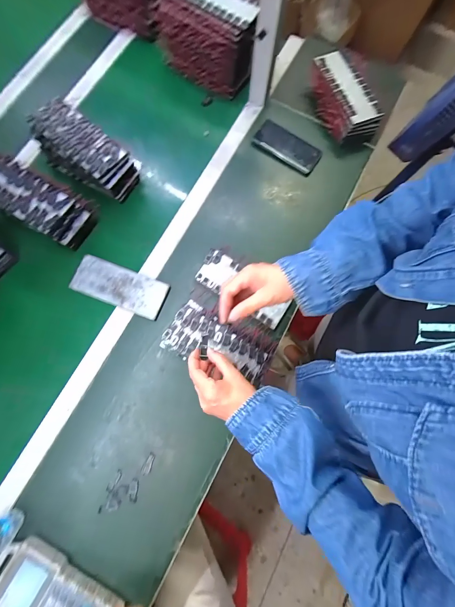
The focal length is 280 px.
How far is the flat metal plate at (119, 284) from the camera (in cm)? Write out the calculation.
Edges: (76, 269), (164, 303)
Actual size parallel to the image plane ≈ 20.0 cm
Size in pixels = sqrt((164 - 76)^2 + (303 - 269)^2) = 94 px
Depth = focal length * actual size / size in pixels = 280 * 20.0 / 94 = 59.6 cm
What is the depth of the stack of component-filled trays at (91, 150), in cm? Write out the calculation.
Edges: (32, 114), (130, 193)
Actual size parallel to the image plane ≈ 27.1 cm
Size in pixels = sqrt((130 - 32)^2 + (193 - 114)^2) = 126 px
Depth = focal length * actual size / size in pixels = 280 * 27.1 / 126 = 60.2 cm
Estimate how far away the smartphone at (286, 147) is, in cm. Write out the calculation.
Edges: (257, 130), (316, 166)
Actual size parallel to the image plane ≈ 16.6 cm
Size in pixels = sqrt((316 - 257)^2 + (166 - 130)^2) = 69 px
Depth = focal length * actual size / size in pixels = 280 * 16.6 / 69 = 67.4 cm
